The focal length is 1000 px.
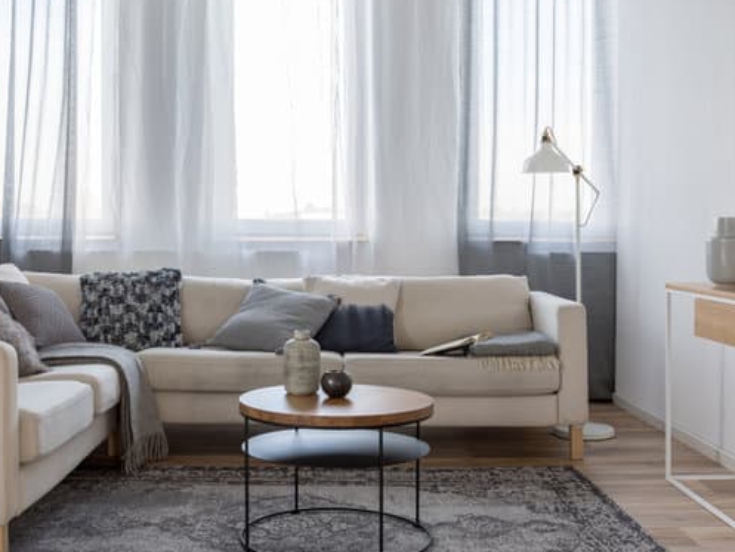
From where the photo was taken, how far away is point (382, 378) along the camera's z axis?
4.36m

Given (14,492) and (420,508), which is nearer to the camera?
(14,492)

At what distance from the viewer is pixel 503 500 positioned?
3.75 m

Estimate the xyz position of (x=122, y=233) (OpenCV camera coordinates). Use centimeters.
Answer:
(-135, -24, 545)

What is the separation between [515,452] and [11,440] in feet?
8.10

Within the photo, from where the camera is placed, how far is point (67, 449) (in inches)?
134

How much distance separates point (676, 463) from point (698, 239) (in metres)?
0.99

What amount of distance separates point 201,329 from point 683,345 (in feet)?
7.48

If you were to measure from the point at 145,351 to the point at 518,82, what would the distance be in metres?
2.58

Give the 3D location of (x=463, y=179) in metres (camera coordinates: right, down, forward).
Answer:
(0.53, -0.53, 5.58)

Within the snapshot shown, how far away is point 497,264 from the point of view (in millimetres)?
5610

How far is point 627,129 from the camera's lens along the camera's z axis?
5490 mm

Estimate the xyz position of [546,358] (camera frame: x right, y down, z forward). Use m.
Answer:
(0.78, 0.36, 4.43)

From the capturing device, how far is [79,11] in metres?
5.43

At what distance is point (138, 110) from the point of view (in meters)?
5.44

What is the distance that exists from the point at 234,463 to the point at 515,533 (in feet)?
4.62

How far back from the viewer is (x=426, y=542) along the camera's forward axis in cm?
323

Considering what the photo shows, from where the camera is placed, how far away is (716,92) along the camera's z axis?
4.37 meters

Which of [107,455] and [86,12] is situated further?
[86,12]

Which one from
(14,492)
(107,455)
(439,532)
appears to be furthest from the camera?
(107,455)

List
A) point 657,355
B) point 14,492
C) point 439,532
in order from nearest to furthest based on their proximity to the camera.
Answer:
point 14,492 < point 439,532 < point 657,355

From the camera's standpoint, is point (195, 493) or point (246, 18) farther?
point (246, 18)

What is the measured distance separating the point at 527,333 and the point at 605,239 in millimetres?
1249
